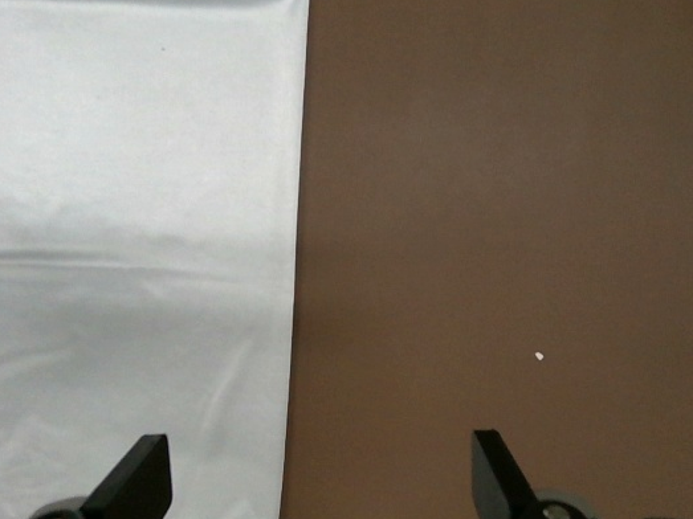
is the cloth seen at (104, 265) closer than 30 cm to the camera No
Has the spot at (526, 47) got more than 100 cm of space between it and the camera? No
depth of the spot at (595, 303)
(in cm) 58.5 cm
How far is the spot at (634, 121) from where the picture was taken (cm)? 55.8 cm
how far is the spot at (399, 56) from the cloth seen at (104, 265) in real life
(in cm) 40.9 cm
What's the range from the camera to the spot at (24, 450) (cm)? 62.5 cm
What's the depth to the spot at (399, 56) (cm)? 55.6 cm
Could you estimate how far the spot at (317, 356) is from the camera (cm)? 60.1 cm
